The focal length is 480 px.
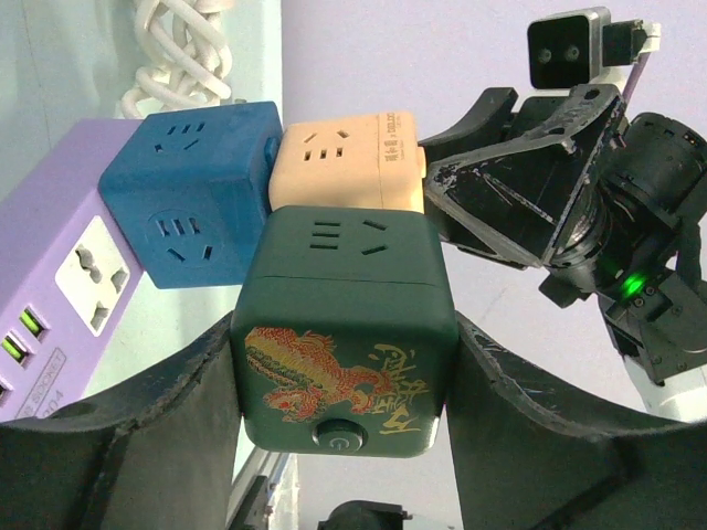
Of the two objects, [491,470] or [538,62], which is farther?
[538,62]

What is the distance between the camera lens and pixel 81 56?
213 mm

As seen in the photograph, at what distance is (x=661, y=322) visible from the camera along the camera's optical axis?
30.0cm

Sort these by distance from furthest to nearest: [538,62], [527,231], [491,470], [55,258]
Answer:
1. [538,62]
2. [527,231]
3. [55,258]
4. [491,470]

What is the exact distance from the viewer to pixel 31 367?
144 millimetres

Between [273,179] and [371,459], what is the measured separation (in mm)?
636

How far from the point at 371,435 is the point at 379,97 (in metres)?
0.606

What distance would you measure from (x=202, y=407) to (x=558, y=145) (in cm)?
20.2

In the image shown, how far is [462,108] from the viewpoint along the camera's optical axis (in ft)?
2.160

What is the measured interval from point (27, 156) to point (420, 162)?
0.152m

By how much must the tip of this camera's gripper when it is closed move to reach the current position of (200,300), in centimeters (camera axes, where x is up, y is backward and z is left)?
(-0.8, -20.1, 11.1)

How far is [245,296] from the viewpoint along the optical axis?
11.6cm

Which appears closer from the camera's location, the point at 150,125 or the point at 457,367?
the point at 457,367

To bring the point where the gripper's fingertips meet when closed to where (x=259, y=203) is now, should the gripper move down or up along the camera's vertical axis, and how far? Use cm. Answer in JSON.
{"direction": "up", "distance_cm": 4.1}

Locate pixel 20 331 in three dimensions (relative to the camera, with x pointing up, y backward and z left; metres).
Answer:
(-0.020, -0.140, 0.099)

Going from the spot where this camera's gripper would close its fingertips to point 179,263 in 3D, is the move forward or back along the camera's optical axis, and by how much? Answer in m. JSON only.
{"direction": "forward", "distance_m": 0.049}

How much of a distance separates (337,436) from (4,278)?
0.111 m

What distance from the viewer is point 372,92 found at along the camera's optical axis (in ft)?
2.178

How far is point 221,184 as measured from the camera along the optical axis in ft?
0.565

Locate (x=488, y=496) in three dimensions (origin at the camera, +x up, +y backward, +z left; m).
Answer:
(-0.044, -0.089, -0.026)

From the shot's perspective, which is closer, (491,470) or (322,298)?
(491,470)

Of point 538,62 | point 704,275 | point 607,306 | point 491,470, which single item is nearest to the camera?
point 491,470

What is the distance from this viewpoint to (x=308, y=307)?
0.112 meters

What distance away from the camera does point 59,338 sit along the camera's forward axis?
0.156 meters

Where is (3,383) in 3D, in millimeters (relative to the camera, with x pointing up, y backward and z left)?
(-34, -135, 100)

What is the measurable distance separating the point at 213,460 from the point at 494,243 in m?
0.175

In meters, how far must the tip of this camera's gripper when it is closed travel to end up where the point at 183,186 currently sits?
0.080
